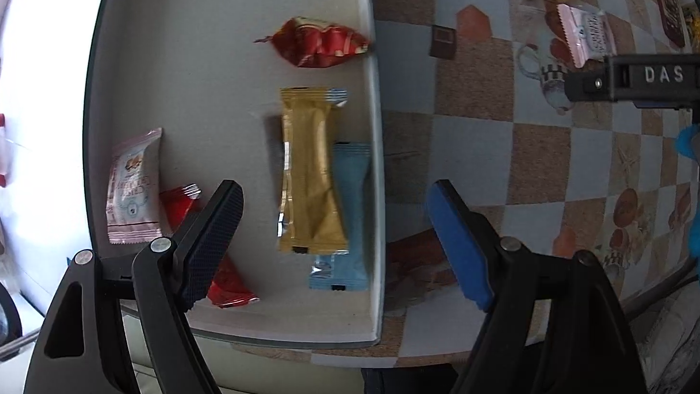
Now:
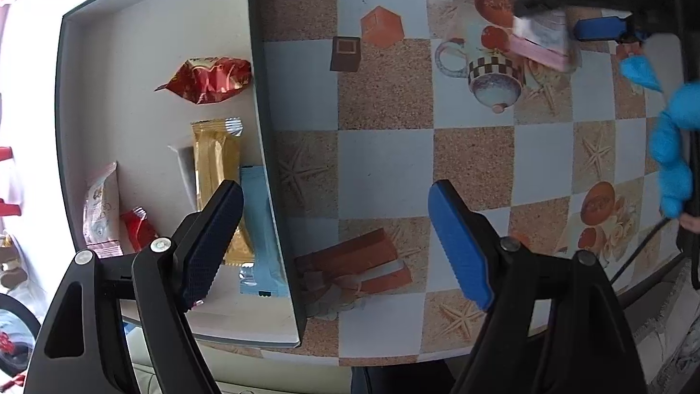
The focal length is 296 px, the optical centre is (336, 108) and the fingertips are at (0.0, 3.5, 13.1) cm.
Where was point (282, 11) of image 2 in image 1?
out of view
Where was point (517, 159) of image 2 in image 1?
[571, 158]
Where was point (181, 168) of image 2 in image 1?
[263, 138]
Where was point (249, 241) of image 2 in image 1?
[344, 225]
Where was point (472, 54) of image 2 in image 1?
[543, 60]
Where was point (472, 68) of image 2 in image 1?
[543, 73]
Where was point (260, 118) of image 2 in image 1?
[373, 90]
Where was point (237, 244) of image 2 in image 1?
[327, 229]
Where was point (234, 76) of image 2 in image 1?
[355, 40]
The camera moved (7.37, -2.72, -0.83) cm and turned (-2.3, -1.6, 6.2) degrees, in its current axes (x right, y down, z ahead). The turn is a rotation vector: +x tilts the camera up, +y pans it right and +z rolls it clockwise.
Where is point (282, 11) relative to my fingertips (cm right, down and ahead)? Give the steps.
In image 1: out of view, so can't triangulate
Depth by eye ≈ 22.0 cm
Right of the camera ≈ -4.2 cm
Down from the camera ≈ -7.5 cm
From the fingertips = (right, down, depth) - fingertips = (-4.2, -7.5, 22.0) - (0.0, 3.5, 13.1) = (-4.2, -11.0, 8.9) cm
Is that point where the fingertips would close? no
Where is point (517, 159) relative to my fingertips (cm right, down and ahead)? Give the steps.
In image 1: (571, 158)
Lens distortion: too large to triangulate
Depth by eye ≈ 20.1 cm
Right of the camera ≈ 14.3 cm
Down from the camera ≈ 4.1 cm
From the fingertips = (right, down, depth) - fingertips = (14.3, 4.1, 20.1) - (0.0, 3.5, 13.1) = (14.3, 0.6, 7.0) cm
Is that point where the fingertips would close? no
